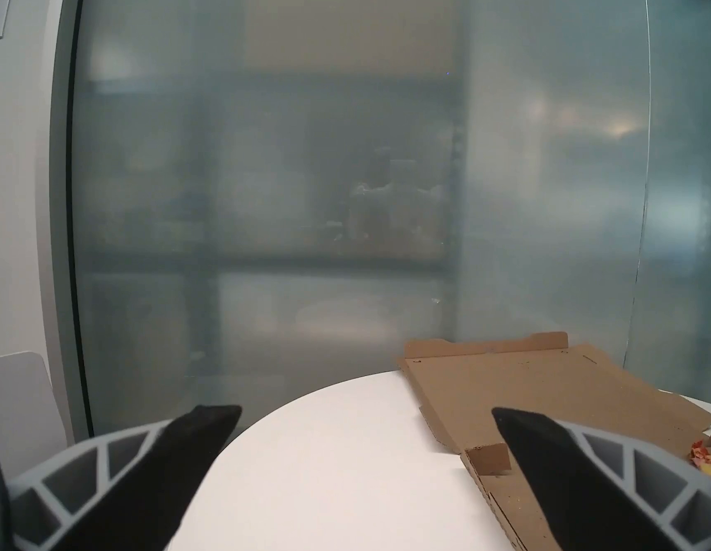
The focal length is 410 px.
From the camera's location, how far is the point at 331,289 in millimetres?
933

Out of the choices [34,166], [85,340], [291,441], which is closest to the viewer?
[291,441]

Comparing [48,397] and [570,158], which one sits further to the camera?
[570,158]

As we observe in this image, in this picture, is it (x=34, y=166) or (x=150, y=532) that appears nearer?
(x=150, y=532)

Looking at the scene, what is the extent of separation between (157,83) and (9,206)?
44.0cm

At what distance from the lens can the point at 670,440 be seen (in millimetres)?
500

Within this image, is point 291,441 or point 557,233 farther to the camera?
point 557,233

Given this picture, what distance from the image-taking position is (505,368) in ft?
2.622

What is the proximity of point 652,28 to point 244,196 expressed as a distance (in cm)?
106.4

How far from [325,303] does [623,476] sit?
881 mm

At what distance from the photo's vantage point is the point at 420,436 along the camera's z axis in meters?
0.545

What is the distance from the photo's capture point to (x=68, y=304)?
2.870 ft

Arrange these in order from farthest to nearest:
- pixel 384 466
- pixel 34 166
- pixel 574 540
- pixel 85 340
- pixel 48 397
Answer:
pixel 85 340, pixel 34 166, pixel 48 397, pixel 384 466, pixel 574 540

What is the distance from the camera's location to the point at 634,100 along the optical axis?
34.34 inches

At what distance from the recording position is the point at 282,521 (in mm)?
369

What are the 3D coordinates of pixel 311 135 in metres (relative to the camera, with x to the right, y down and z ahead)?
(-0.097, -0.309, 0.891)

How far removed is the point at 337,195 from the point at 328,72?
0.266 metres

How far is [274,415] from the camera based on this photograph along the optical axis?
59.4 cm

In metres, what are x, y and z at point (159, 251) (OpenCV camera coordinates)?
(-0.453, -0.060, 0.918)

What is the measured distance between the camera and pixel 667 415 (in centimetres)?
56.9

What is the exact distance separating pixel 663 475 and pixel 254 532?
38.8cm

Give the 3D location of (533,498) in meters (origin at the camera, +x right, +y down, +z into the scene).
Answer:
(0.194, 0.241, 0.397)

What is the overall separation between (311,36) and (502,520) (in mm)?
947
